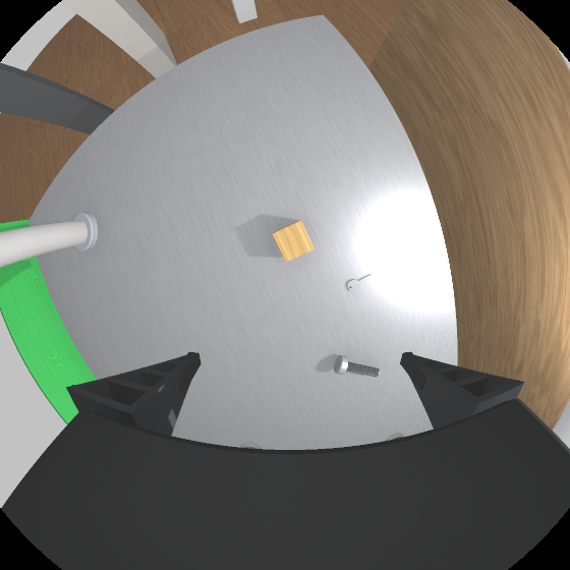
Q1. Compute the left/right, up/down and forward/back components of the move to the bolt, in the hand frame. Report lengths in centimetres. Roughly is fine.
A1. 10 right, 18 down and 25 forward

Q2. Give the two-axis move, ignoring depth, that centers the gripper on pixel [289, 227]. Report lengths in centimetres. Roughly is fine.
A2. 0 left and 6 up

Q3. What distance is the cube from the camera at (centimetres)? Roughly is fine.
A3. 32

